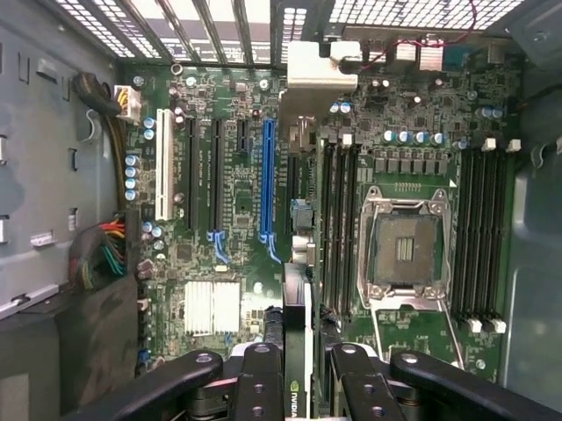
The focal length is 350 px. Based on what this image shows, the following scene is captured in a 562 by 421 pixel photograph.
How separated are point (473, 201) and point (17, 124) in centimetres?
31.4

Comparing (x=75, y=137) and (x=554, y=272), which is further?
(x=554, y=272)

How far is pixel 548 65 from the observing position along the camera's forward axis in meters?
0.23

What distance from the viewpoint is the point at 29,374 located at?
159mm

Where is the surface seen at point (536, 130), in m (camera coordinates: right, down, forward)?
(0.198, -0.065, 0.265)

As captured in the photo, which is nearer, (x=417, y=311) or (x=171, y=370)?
(x=171, y=370)

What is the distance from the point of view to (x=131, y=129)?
0.28 metres

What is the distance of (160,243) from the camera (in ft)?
0.92

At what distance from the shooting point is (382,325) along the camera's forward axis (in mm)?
293

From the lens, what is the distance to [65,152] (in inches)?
8.35

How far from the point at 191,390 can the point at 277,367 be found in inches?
0.91

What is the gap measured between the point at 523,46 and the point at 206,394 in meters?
0.28

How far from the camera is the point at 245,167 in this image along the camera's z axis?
28.1cm

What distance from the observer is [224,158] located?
0.917 ft

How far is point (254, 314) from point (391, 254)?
12.4cm

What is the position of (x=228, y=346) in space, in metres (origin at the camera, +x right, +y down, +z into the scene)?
(-0.043, 0.112, 0.290)

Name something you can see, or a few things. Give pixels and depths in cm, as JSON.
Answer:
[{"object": "bare processor socket", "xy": [408, 249], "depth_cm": 28.8}, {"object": "gpu", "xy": [298, 302], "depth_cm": 13.6}, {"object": "motherboard", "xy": [237, 206], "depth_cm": 28.2}]
